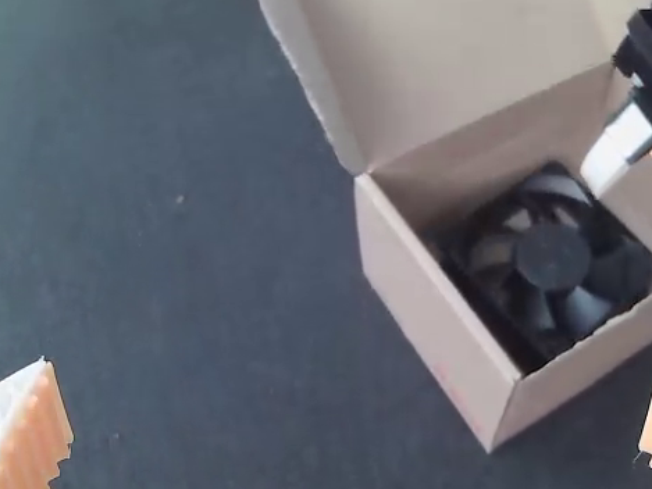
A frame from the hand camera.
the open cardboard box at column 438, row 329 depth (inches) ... 14
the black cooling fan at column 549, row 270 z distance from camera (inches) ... 14
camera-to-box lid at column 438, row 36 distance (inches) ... 14
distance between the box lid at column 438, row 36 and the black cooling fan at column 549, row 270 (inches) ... 5
